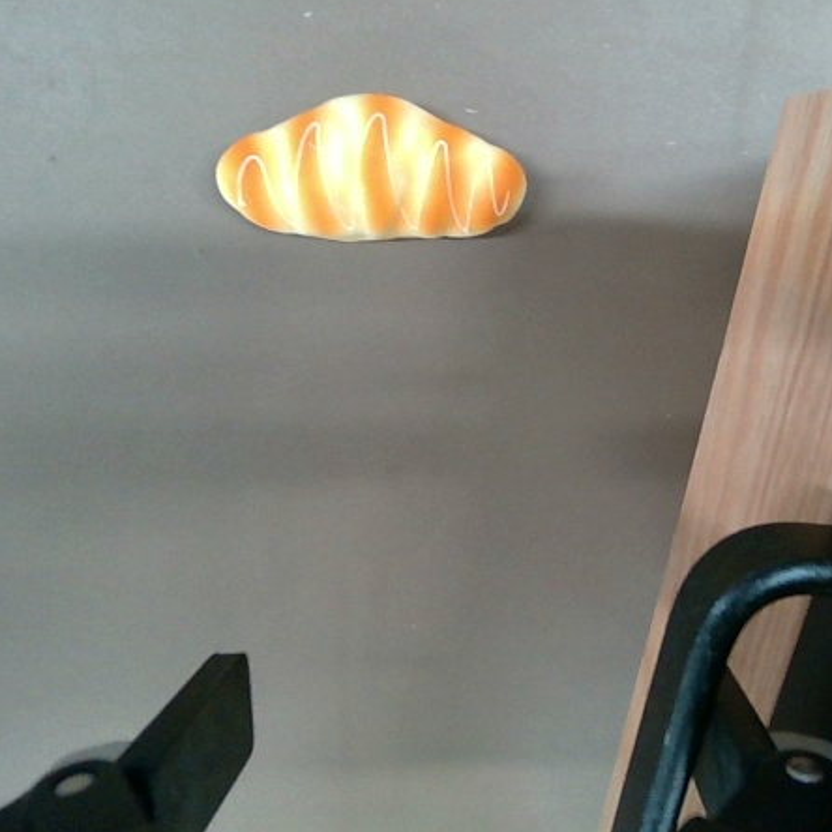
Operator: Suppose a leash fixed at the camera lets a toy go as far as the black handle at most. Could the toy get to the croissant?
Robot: no
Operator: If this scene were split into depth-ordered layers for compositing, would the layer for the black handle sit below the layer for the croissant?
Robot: no
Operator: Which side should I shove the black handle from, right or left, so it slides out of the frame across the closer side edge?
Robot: left
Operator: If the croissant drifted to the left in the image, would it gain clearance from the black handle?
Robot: yes
